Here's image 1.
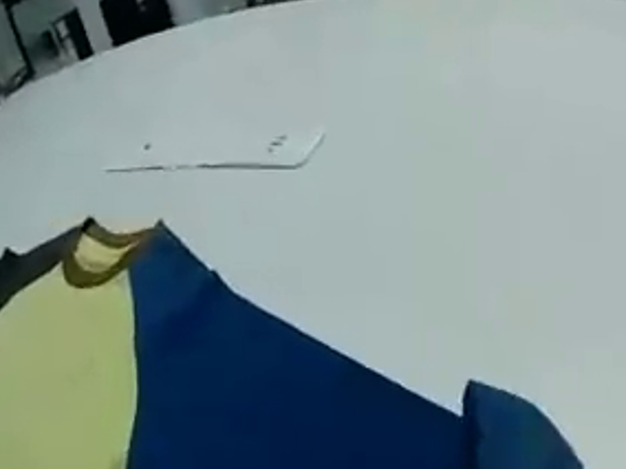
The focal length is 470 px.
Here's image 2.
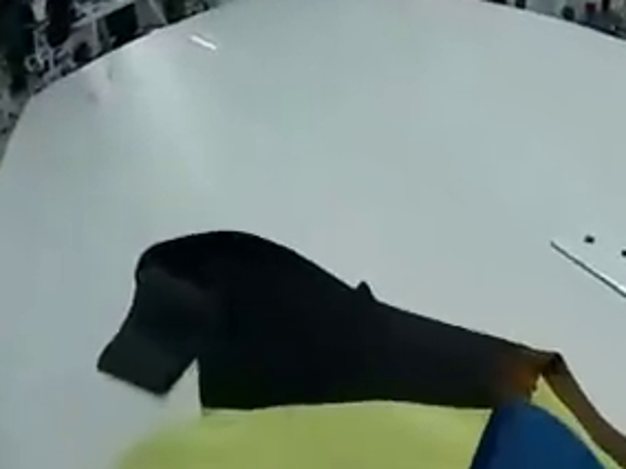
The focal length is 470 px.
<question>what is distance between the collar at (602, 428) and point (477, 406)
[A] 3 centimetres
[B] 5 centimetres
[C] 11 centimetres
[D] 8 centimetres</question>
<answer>[D] 8 centimetres</answer>
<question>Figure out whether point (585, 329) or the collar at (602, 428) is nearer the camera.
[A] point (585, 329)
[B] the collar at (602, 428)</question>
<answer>[B] the collar at (602, 428)</answer>
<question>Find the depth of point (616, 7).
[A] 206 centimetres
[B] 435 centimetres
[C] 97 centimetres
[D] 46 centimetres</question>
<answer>[A] 206 centimetres</answer>
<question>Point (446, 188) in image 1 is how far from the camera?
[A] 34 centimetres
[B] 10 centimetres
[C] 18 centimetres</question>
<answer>[A] 34 centimetres</answer>
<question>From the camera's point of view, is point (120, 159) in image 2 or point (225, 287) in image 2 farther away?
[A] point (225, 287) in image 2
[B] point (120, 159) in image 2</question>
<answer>[B] point (120, 159) in image 2</answer>
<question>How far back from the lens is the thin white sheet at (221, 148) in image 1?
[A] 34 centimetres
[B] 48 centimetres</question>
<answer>[B] 48 centimetres</answer>
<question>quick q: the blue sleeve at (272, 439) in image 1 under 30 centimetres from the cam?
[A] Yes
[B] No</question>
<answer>[A] Yes</answer>
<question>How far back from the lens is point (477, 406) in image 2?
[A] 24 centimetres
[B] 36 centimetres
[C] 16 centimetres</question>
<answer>[A] 24 centimetres</answer>
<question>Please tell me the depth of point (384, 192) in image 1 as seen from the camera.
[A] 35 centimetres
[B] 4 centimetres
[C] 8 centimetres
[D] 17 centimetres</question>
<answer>[A] 35 centimetres</answer>
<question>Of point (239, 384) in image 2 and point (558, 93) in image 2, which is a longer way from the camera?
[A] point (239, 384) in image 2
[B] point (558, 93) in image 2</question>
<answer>[B] point (558, 93) in image 2</answer>
